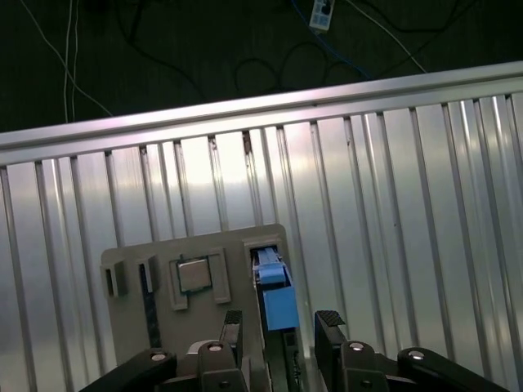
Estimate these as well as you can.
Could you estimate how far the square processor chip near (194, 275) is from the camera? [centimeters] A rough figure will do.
About 35cm from the camera.
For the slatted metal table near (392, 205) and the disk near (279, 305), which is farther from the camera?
The slatted metal table is farther.
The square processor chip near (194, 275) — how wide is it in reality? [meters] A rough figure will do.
It's about 0.03m across.
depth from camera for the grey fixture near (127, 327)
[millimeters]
Close to 357mm.
